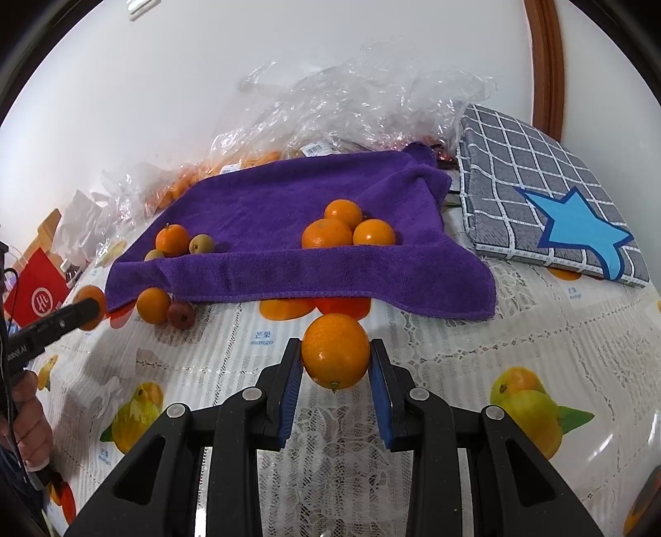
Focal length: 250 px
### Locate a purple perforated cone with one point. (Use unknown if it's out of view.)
unknown

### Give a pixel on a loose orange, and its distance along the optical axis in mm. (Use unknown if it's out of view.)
<153, 306>, 175 mm

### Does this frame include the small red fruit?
Yep.

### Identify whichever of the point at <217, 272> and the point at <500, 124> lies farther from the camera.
The point at <500, 124>.

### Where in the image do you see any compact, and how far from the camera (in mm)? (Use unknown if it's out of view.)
unknown

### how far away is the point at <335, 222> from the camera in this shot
195 mm.

